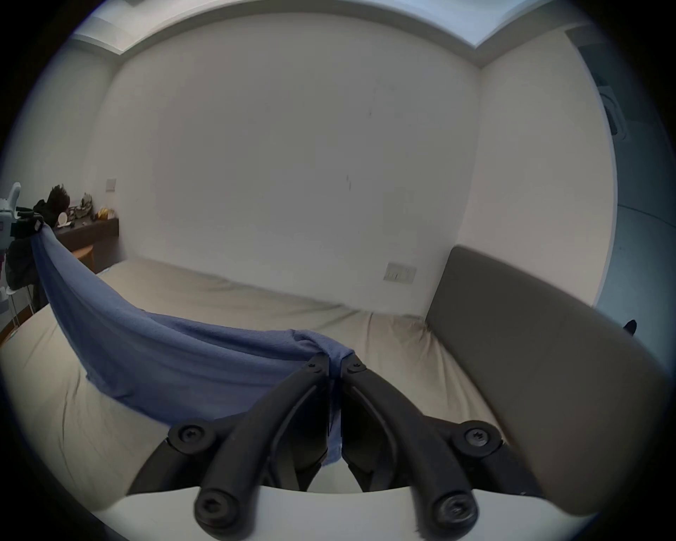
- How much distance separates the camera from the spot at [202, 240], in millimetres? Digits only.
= 941
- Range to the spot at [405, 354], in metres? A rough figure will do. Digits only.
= 0.78
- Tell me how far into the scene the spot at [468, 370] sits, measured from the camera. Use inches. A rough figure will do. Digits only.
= 26
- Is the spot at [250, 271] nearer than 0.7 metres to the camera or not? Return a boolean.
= False
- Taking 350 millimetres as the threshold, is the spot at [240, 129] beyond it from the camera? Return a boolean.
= True
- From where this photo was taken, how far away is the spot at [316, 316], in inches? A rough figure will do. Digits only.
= 36
